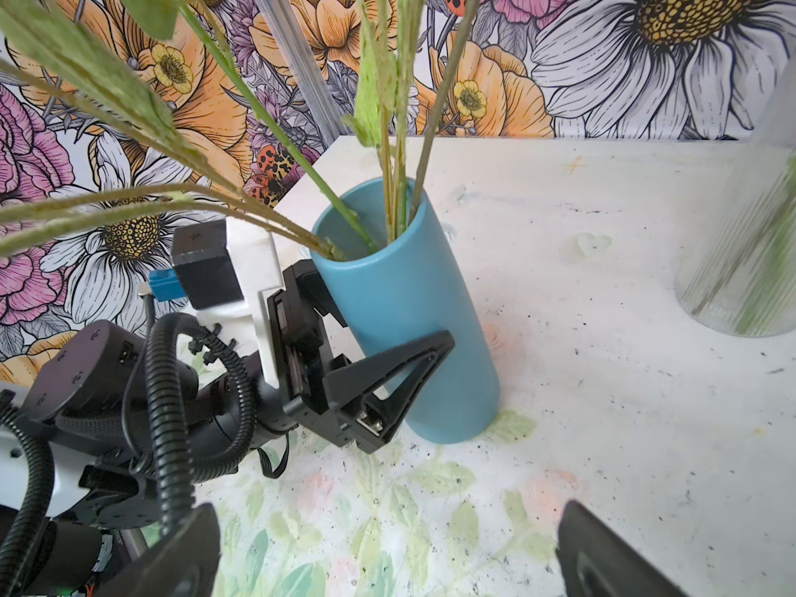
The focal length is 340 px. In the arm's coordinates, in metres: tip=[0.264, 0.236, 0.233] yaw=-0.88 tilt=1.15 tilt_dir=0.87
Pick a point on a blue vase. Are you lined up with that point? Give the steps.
Blue vase: pixel (399, 292)
Going straight down, the gripper lands at: (495, 572)
Error right in the image ~ -0.005 m
Error up in the image ~ 0.110 m
Image right, in the arm's axes = (cos(yaw), sin(yaw)) = (cos(-0.88), sin(-0.88)) = (0.637, -0.771)
Image up, in the arm's axes = (-sin(yaw), cos(yaw)) = (0.771, 0.637)
Move = error right * image right + error up * image up = -0.005 * (0.637, -0.771) + 0.110 * (0.771, 0.637) = (0.082, 0.074) m
Goal = tip + move = (0.264, 0.236) + (0.082, 0.074) = (0.346, 0.310) m
Distance to move = sqrt(0.082**2 + 0.074**2) = 0.110 m
Lined up (within 0.02 m)? 0.110 >= 0.02, so no
